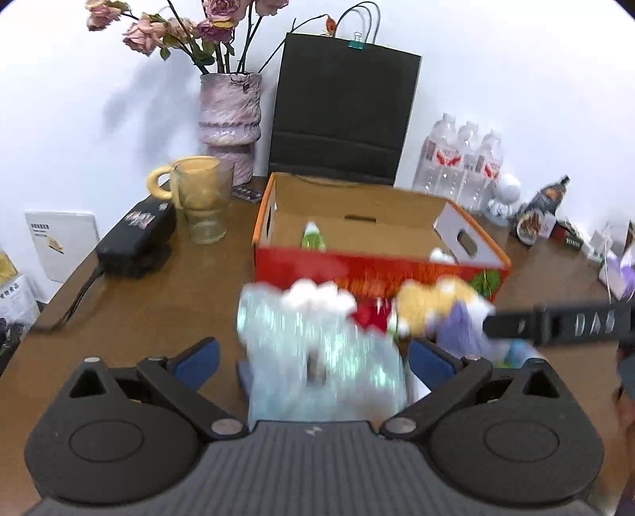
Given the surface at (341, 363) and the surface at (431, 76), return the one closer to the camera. The surface at (341, 363)
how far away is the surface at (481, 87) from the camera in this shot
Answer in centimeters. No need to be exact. 52 centimetres
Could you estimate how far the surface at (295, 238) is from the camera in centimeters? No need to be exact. 45 centimetres
